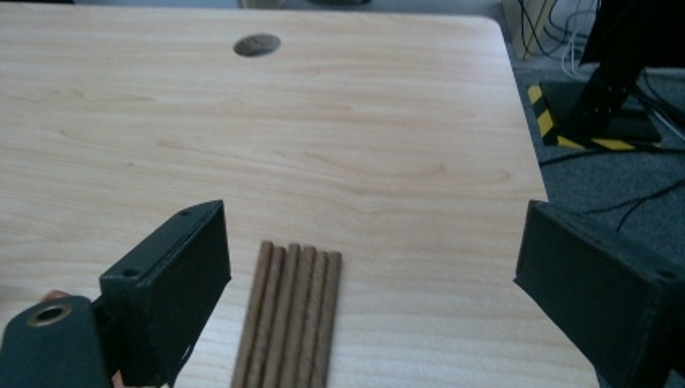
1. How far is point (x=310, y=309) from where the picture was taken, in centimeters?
17.3
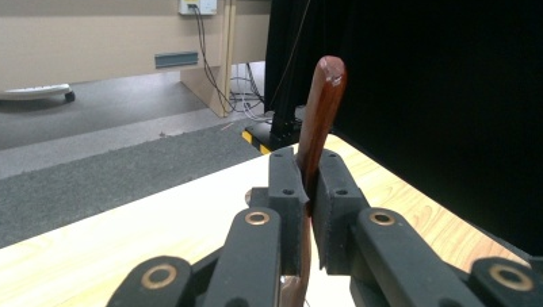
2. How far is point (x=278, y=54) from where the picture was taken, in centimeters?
140.2
